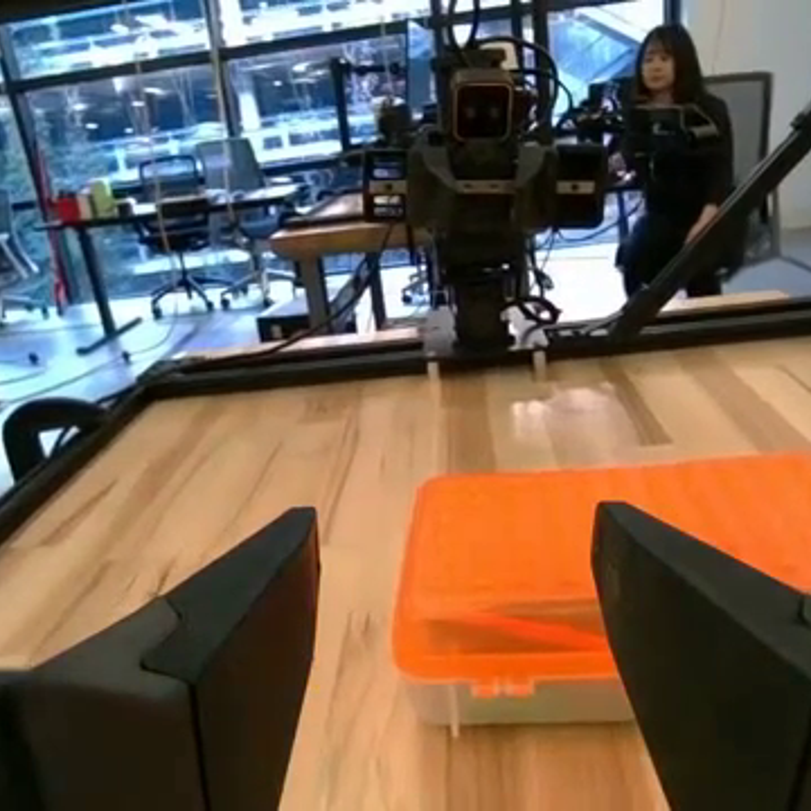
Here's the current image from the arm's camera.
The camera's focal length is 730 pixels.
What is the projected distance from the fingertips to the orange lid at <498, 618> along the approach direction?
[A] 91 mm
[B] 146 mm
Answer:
[B] 146 mm
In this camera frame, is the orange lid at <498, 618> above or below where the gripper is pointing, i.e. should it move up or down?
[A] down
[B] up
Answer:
[A] down
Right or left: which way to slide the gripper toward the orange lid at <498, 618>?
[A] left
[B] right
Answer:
[B] right
